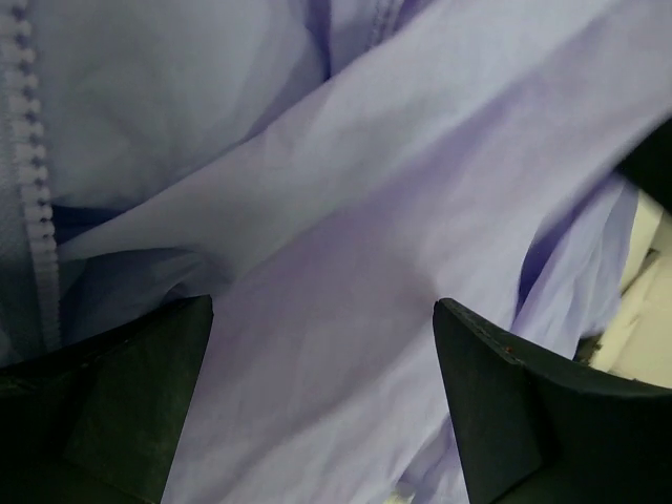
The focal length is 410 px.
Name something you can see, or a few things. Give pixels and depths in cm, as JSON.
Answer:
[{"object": "fabric", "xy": [347, 210], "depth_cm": 15.9}]

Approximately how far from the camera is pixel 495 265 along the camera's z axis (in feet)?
0.684

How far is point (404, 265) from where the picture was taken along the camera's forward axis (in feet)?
0.597

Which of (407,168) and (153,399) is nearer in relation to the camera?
(153,399)

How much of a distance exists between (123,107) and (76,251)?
3.6 cm

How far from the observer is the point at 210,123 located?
0.114 metres

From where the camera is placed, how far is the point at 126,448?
3.67 inches

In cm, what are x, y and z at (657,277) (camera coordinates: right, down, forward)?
(54.5, 3.7, 69.1)

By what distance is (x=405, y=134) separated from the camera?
147 millimetres

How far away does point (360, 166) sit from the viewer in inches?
5.71

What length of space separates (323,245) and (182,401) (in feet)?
0.244

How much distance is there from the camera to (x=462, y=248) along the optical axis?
0.193 meters

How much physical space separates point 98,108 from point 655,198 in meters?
0.243

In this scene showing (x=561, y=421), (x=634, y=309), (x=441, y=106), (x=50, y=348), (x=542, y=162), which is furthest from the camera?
(x=634, y=309)

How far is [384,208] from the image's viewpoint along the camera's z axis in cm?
16.7

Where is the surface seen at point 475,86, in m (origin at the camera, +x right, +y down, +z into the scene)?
(0.050, -0.061, 0.149)

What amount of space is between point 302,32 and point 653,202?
0.641 ft

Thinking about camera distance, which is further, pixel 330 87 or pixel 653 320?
pixel 653 320
